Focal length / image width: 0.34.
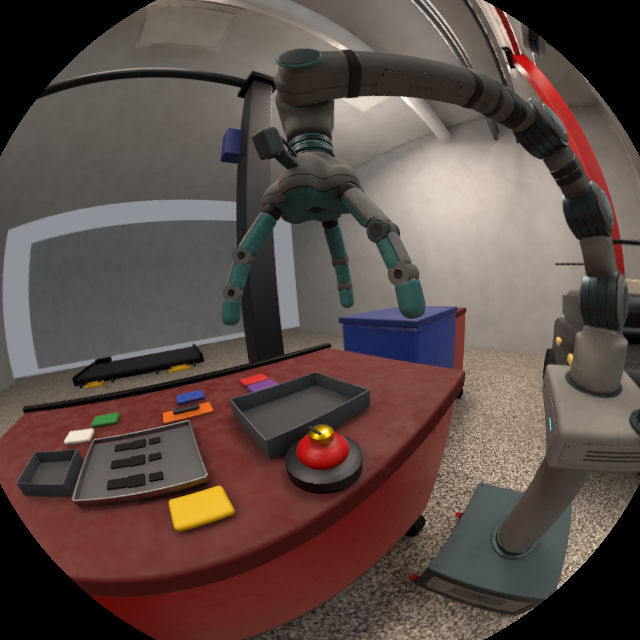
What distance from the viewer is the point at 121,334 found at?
5001 mm

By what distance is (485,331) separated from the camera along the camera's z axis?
2.961 metres

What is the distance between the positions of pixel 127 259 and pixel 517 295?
32.939 ft

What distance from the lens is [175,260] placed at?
614.2 cm

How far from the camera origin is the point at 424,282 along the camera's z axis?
12.436 ft

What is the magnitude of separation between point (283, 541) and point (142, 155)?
5.357m

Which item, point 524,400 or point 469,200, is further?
point 469,200

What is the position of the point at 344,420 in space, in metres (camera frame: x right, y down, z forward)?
(0.051, 0.207, 0.412)

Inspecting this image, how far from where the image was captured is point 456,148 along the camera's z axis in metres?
2.560

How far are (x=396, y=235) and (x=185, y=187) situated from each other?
6292 mm

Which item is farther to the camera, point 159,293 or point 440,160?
point 159,293

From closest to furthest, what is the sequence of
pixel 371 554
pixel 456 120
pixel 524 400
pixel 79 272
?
pixel 371 554
pixel 524 400
pixel 456 120
pixel 79 272

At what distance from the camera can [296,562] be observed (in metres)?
0.193

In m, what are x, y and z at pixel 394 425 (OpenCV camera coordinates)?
(0.147, 0.208, 0.375)

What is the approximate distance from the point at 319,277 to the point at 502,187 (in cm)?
511.6

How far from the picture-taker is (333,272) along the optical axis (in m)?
5.711

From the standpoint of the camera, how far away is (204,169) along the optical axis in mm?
3630

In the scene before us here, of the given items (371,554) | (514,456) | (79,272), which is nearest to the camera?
(371,554)

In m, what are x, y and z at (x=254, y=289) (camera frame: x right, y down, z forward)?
(-0.453, -0.211, 1.442)

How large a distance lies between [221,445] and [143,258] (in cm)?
798.4

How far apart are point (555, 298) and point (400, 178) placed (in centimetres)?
372.7

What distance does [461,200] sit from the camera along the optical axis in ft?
9.366

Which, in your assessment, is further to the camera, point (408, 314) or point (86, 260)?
point (86, 260)
